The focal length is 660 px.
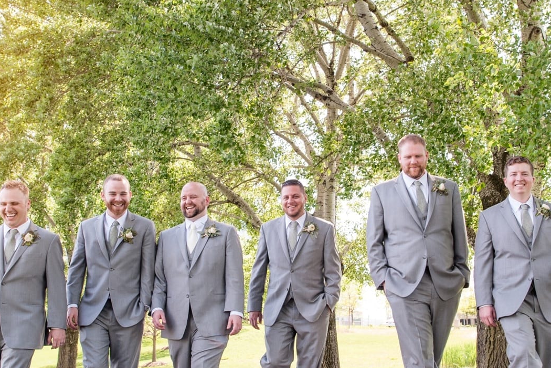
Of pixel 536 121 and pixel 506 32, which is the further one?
pixel 506 32

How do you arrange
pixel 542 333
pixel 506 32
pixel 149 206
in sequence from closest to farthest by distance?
pixel 542 333 < pixel 506 32 < pixel 149 206

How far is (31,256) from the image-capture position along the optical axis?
19.3 ft

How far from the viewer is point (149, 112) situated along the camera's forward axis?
41.8 ft

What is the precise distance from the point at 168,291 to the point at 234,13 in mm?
5736

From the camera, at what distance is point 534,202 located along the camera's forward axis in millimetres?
5971

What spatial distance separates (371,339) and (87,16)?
135 ft

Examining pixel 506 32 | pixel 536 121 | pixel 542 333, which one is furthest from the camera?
pixel 506 32

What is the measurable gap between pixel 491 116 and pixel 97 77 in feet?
32.9

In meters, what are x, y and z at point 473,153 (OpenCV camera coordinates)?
(3.12, -0.47, 10.37)

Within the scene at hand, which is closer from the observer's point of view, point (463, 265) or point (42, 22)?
point (463, 265)

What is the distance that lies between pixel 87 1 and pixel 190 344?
1030 centimetres

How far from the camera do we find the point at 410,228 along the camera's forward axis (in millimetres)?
5910

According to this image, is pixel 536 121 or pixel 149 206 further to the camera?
pixel 149 206

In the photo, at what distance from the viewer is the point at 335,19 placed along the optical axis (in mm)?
21207

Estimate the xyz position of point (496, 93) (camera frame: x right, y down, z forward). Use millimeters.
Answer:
(3673, -1492, 10960)

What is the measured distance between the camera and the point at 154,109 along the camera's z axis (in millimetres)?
12528

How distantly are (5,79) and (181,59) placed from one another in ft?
33.3

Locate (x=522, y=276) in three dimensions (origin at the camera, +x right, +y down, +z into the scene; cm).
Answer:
(215, 80, 565)

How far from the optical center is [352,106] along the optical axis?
14.1 metres

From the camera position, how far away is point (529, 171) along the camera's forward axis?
5.86 m

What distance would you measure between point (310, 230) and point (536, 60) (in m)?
3.95

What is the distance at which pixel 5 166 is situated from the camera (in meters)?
20.1
